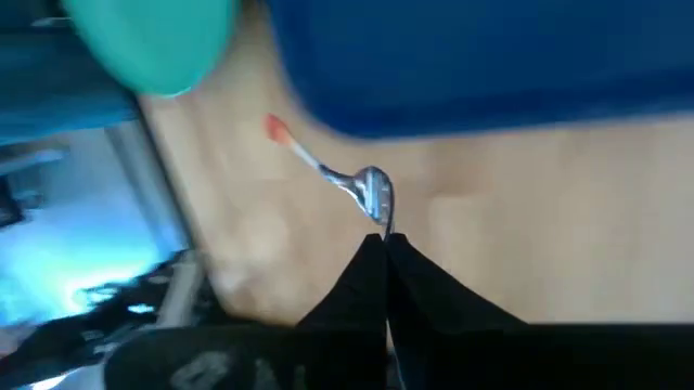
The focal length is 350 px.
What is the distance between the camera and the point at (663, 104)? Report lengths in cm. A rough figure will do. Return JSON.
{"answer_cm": 19}
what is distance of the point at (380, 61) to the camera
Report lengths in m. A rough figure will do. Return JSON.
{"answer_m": 0.26}
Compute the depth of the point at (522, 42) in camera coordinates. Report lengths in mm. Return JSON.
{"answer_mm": 211}
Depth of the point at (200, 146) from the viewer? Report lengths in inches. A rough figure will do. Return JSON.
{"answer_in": 16}
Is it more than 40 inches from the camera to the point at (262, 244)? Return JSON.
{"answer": false}
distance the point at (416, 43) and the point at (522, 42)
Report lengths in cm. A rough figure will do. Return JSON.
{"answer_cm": 7}
